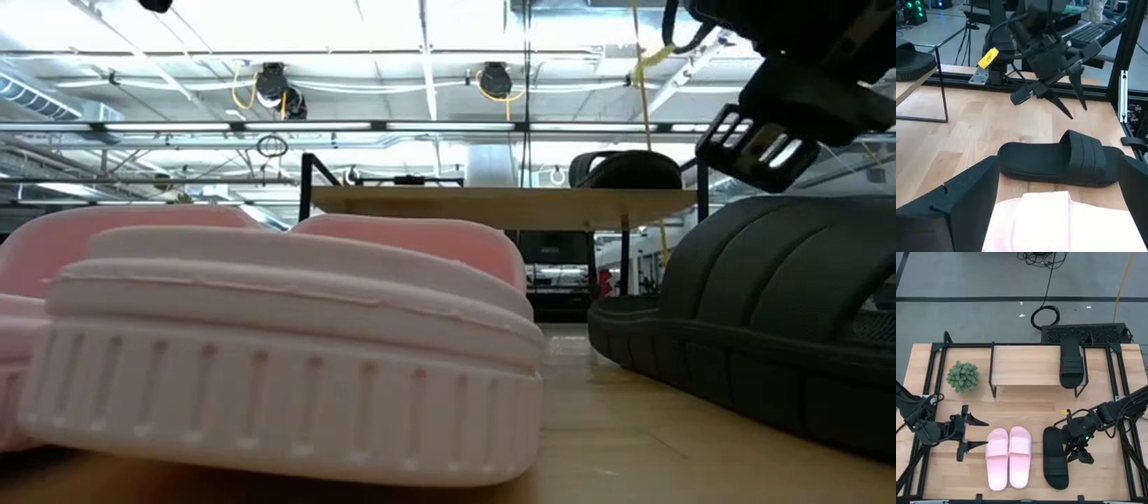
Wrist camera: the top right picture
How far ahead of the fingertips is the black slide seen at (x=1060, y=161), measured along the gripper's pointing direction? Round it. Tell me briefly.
0.28 m along the approach axis.

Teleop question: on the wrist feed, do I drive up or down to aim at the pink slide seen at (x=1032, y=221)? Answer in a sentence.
Shift down.

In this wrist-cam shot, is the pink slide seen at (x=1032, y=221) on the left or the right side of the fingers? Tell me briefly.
Left!

